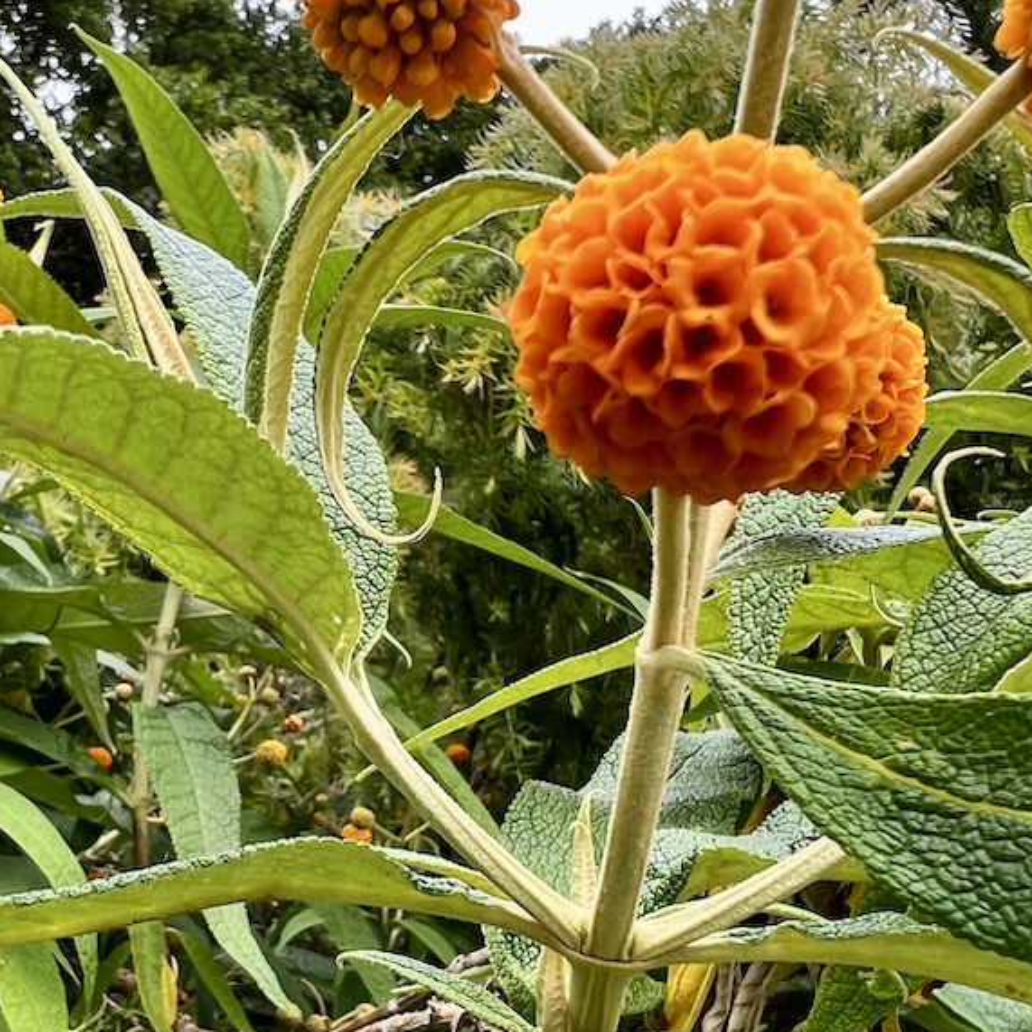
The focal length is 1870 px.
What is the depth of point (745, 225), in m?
0.092
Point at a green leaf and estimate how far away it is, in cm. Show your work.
Location: (302, 266)
Edge pixels: (248, 414), (367, 111)
Size in pixels = sqrt((367 - 248)^2 + (414 - 111)^2) = 326 px
Physical size ≈ 2.0 cm
Distance from the camera = focal length * physical size / size in pixels = 1870 * 2.0 / 326 = 11.5 cm
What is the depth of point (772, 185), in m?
0.094
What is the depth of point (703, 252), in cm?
9.2
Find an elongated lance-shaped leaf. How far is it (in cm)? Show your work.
Location: (391, 272)
Edge pixels: (315, 420), (485, 174)
Size in pixels = sqrt((485 - 315)^2 + (420 - 174)^2) = 299 px
Physical size ≈ 2.0 cm
Distance from the camera = focal length * physical size / size in pixels = 1870 * 2.0 / 299 = 12.5 cm
